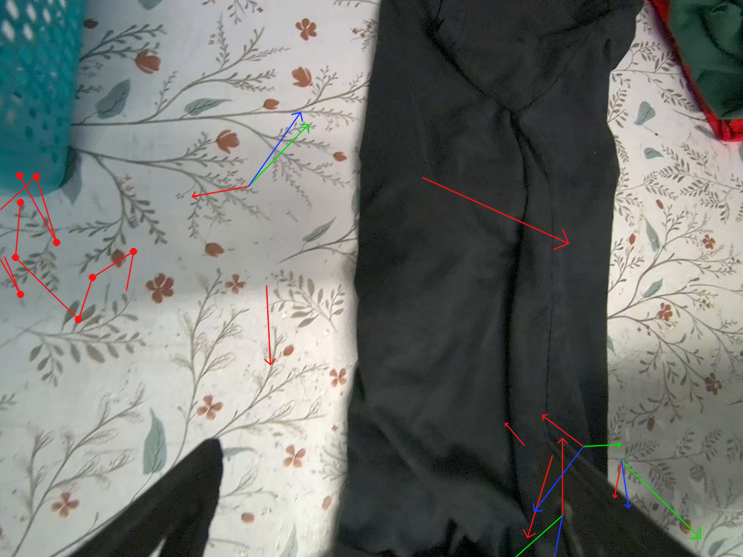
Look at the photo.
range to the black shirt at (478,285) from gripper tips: 16 centimetres
